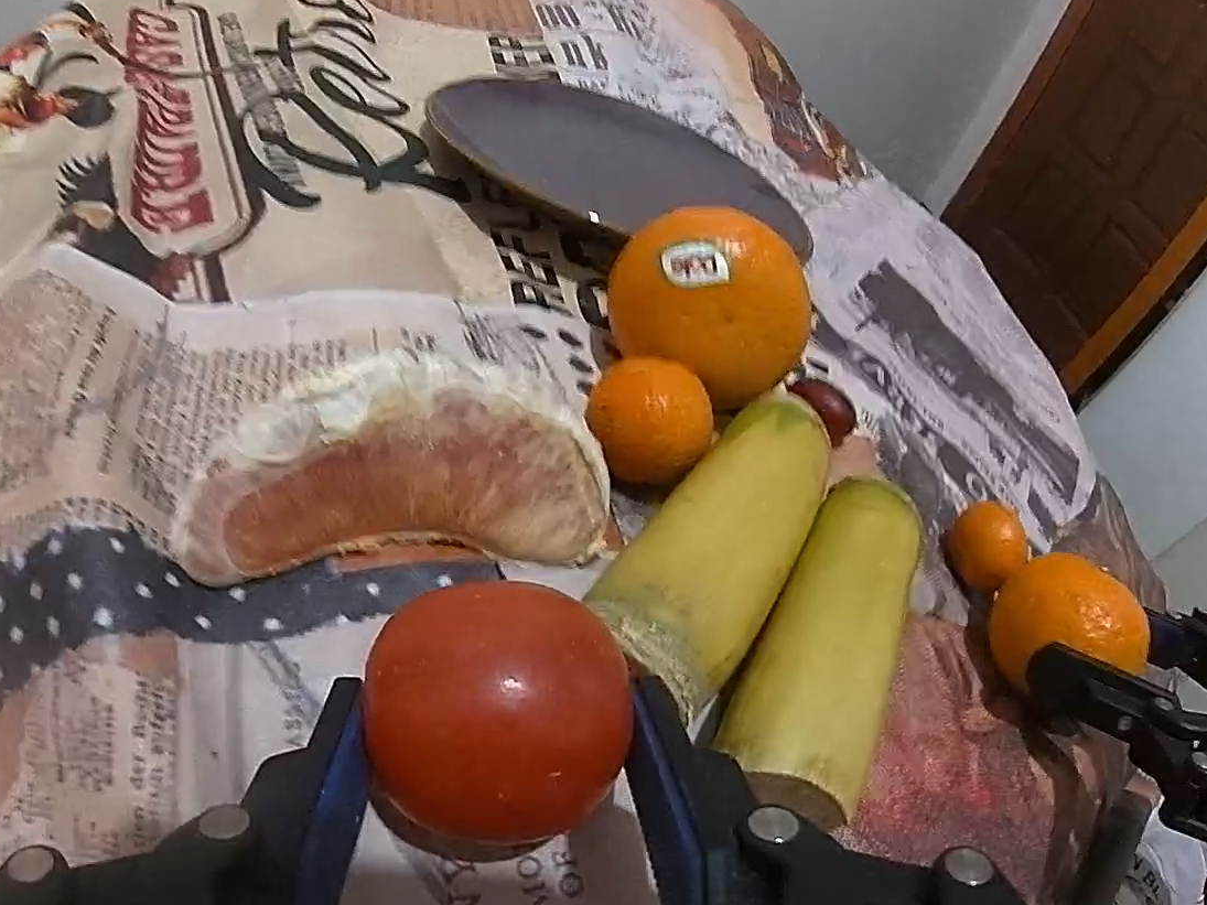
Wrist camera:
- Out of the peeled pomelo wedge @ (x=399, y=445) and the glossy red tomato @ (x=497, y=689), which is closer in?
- the glossy red tomato
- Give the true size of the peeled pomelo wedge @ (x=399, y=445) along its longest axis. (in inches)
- ~3.7 in
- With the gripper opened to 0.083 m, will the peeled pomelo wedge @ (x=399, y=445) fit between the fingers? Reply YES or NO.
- YES
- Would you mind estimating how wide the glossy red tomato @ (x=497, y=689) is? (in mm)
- ~42 mm
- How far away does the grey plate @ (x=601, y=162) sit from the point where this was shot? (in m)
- ~0.311 m
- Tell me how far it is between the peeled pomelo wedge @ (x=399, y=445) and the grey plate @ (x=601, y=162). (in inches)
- ~9.6 in
